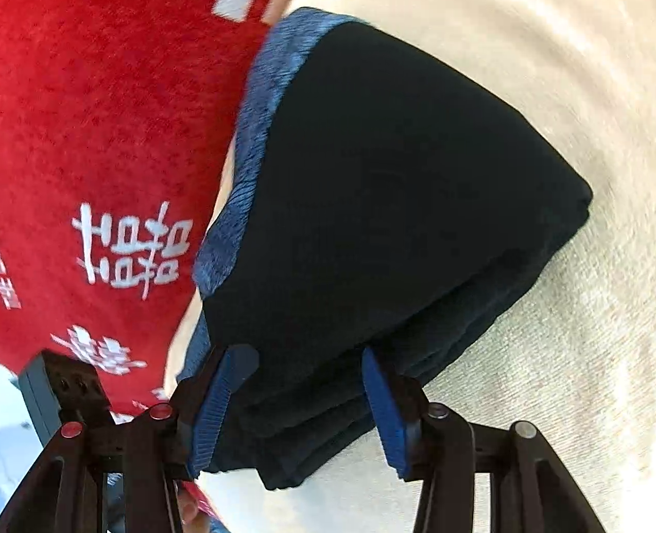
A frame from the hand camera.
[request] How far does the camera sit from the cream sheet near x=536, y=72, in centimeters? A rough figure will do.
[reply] 11 cm
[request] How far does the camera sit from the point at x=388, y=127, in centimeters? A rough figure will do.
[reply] 11 cm
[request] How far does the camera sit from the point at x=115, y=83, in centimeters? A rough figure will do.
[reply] 17 cm
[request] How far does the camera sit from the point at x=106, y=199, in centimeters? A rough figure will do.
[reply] 25 cm
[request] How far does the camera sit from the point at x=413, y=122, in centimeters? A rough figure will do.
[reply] 11 cm
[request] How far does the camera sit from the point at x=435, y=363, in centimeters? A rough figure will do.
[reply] 14 cm
